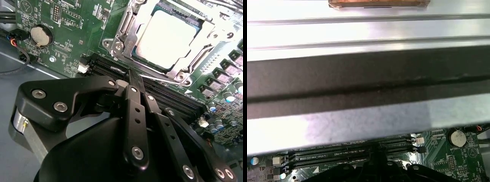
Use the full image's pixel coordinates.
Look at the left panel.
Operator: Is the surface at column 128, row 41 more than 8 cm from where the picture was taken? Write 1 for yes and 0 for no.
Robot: 1
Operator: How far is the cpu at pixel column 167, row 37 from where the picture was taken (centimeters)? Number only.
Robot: 13.1
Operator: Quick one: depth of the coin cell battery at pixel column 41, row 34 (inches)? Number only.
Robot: 6.0
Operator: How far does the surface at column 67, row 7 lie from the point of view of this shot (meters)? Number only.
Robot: 0.139
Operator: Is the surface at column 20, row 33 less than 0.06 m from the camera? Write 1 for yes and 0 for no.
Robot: 0
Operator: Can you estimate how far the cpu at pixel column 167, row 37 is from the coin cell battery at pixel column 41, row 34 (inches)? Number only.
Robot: 4.9
